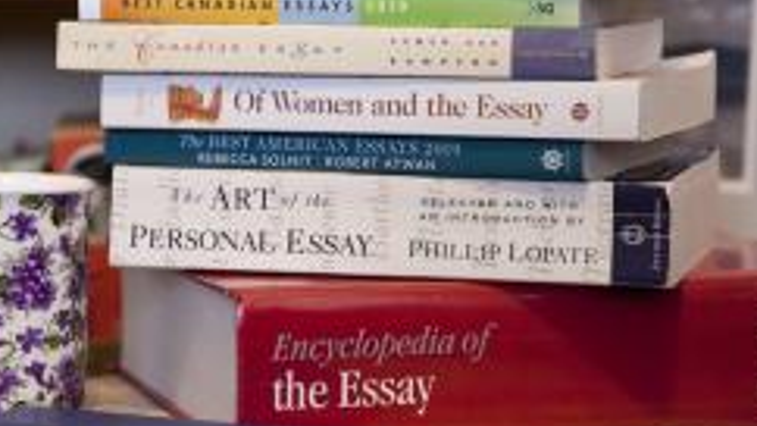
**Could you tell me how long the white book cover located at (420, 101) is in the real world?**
~0.243 meters

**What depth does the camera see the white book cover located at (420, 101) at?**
~1.154 meters

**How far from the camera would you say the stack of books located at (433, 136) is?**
~1.156 meters

